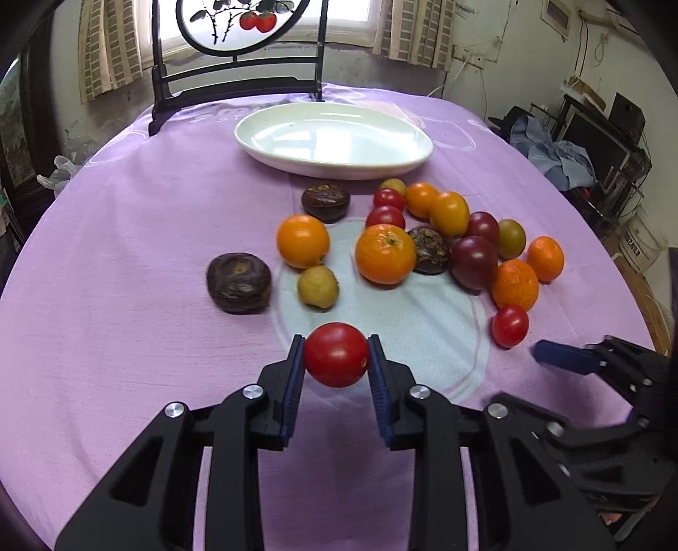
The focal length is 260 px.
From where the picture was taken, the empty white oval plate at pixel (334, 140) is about 32.5cm away.
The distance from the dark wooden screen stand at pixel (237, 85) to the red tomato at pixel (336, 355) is 55.9cm.
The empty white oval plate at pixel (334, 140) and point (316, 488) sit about 37.4cm from each other.
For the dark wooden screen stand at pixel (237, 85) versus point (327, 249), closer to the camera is point (327, 249).
